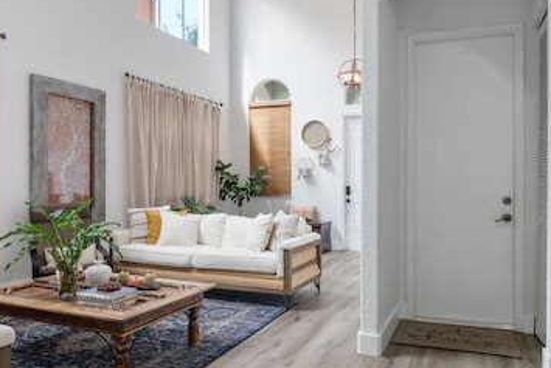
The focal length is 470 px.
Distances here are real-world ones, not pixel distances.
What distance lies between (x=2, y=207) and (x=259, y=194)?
4269 mm

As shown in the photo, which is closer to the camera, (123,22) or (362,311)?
(362,311)

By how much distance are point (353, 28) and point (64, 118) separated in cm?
455

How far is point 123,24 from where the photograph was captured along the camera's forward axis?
6.17 metres

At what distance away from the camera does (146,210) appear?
5.85 metres

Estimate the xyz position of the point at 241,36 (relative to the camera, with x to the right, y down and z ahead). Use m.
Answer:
(-0.56, -2.54, 8.43)

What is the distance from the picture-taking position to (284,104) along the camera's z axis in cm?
812

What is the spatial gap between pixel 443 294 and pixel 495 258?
476mm

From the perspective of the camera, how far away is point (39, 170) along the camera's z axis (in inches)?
199

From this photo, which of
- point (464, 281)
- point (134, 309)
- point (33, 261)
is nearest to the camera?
point (134, 309)

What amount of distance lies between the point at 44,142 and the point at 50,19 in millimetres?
1286

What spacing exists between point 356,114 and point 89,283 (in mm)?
5339

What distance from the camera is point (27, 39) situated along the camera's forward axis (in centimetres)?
497

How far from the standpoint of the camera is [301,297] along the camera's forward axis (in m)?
4.62

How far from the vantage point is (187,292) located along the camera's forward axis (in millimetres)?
3209

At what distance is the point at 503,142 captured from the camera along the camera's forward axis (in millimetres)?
3319

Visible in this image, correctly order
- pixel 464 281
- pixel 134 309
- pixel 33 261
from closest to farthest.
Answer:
pixel 134 309 → pixel 464 281 → pixel 33 261

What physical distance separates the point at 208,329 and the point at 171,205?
351cm

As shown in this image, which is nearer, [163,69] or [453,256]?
[453,256]

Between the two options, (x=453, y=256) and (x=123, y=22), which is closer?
(x=453, y=256)

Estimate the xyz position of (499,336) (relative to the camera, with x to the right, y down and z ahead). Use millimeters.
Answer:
(1572, 1070, 3160)

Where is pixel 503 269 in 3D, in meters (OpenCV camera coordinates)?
(1.67, 0.63, 3.32)

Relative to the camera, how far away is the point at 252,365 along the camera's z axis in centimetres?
285
